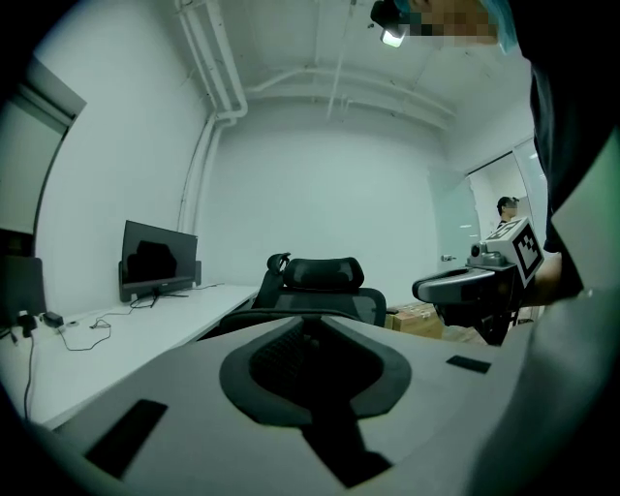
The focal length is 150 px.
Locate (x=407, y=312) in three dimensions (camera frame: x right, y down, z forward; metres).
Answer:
(1.102, 0.765, 1.420)

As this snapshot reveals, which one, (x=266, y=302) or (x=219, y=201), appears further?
(x=219, y=201)

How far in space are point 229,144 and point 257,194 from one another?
3.141ft

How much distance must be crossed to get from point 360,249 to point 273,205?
116.5 cm

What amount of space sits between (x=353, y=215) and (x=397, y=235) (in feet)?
2.189

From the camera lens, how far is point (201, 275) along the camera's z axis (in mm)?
1485

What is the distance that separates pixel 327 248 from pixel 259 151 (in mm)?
1582

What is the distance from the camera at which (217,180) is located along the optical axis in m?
1.609

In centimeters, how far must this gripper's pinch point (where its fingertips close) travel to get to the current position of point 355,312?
52.6

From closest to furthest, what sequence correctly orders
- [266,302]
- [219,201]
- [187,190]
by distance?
[266,302]
[187,190]
[219,201]

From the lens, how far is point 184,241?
94.1 centimetres

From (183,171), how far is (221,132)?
97.8 cm

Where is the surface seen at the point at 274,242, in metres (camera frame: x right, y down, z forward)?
(-0.417, -0.037, 1.642)

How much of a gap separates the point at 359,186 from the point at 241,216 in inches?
60.24

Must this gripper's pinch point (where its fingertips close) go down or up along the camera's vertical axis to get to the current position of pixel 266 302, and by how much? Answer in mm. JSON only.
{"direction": "down", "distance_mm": 198}

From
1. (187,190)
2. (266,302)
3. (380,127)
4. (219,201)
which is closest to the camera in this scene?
(266,302)

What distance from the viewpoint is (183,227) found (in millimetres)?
1184

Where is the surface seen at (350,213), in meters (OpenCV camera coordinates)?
(0.478, -0.398, 1.743)

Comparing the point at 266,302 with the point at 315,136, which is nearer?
the point at 266,302

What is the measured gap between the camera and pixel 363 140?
1.880m

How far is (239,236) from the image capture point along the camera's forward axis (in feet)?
5.252

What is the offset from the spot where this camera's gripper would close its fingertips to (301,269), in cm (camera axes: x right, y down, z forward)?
(-5.2, 5.8, 56.5)

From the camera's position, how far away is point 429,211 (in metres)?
1.842

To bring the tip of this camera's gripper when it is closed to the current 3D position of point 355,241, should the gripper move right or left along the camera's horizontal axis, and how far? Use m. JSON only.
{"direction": "right", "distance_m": 0.517}

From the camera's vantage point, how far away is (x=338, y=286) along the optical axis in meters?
0.639

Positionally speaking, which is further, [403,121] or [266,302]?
[403,121]

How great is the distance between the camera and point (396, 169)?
1867 mm
